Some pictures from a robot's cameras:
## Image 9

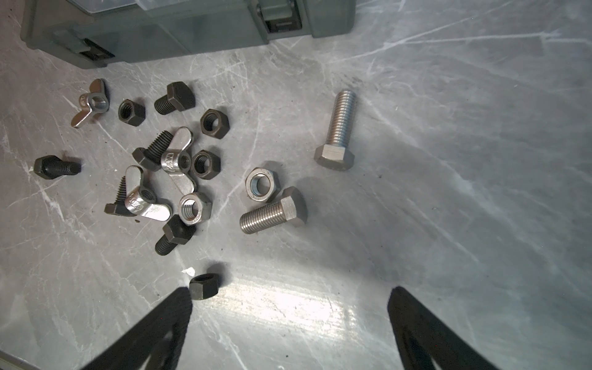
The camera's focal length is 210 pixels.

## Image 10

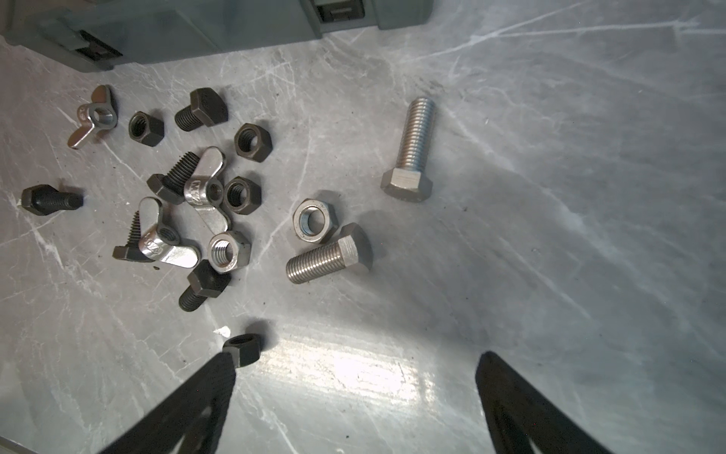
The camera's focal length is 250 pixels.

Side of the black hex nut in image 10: left.
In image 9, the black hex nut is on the left.
